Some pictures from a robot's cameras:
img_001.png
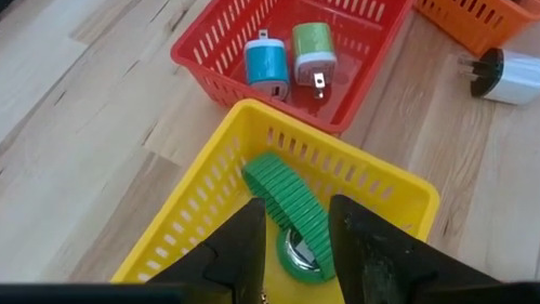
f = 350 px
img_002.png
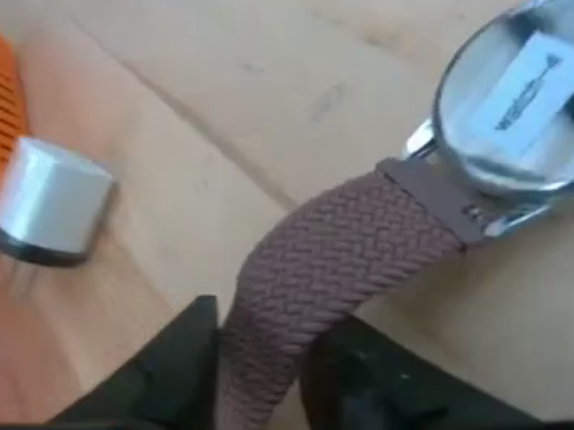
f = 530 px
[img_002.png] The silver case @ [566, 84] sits 9.0 centimetres from the camera.
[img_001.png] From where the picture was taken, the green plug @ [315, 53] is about 23.6 centimetres away.
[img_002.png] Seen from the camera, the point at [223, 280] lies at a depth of 13.3 centimetres.
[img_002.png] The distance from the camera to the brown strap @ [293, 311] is 9.2 centimetres.
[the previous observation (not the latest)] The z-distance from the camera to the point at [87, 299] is 3.4 centimetres.
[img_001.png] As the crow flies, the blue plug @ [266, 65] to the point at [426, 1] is 14.6 centimetres.
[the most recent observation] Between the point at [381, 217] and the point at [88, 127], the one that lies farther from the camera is the point at [88, 127].
